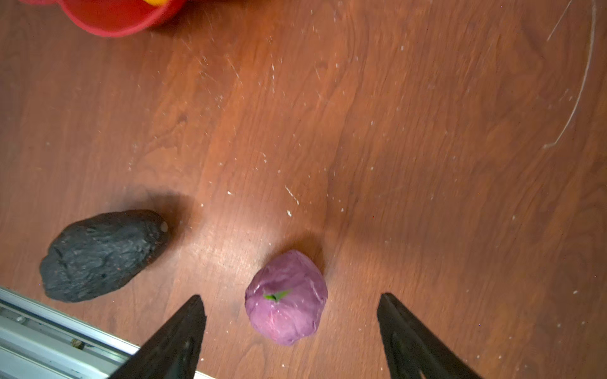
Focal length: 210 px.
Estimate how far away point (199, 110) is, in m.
0.197
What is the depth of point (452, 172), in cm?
17.9
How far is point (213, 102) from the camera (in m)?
0.196
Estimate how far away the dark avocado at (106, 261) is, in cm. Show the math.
True size ~ 5.7 cm
Endpoints: (92, 216), (116, 290)
Size in the image = sqrt((116 - 92)**2 + (290 - 216)**2) = 78 px
Distance from the camera = focal length * true size / size in the image = 210 * 5.7 / 78 = 15.3 cm
